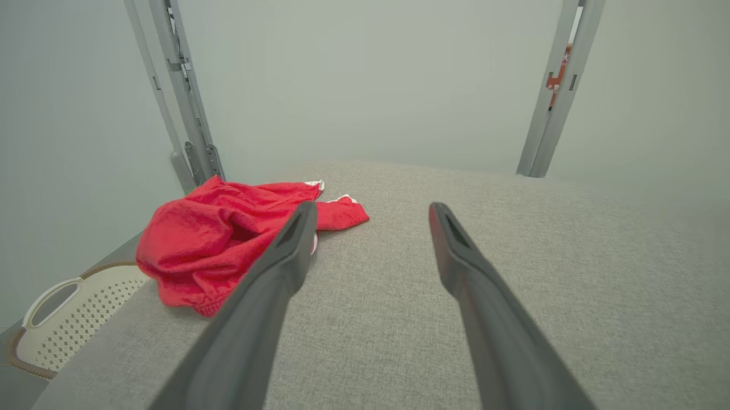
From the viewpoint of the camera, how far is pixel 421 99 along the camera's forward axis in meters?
0.716

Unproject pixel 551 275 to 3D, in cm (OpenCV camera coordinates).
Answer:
(17.8, 7.7, 26.0)

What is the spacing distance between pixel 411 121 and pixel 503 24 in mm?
291

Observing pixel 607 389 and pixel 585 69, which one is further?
pixel 585 69

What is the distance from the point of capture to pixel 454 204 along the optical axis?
0.368m

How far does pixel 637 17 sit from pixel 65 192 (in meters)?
1.258

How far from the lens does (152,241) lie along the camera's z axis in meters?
0.240

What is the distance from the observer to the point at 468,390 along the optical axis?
7.31 inches

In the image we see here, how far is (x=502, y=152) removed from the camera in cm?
73.2

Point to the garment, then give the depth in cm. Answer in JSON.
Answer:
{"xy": [220, 239], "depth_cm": 24.6}

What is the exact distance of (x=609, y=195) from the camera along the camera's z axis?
0.401m

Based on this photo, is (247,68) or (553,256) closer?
(553,256)

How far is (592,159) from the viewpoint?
685 millimetres

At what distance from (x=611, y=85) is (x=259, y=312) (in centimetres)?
83.6

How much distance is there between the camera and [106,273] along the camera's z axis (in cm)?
58.4

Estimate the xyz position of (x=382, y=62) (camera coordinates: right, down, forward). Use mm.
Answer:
(47, -335, 695)

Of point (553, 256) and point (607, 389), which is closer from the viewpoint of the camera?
point (607, 389)

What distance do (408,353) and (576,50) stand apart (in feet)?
2.374
